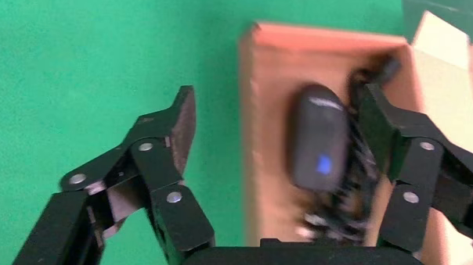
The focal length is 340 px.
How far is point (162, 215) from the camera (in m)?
0.083
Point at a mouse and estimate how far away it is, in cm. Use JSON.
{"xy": [318, 120], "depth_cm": 32.2}
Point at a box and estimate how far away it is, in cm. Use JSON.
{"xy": [446, 85], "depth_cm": 42.9}
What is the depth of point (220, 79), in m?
0.340
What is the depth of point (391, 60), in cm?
37.1
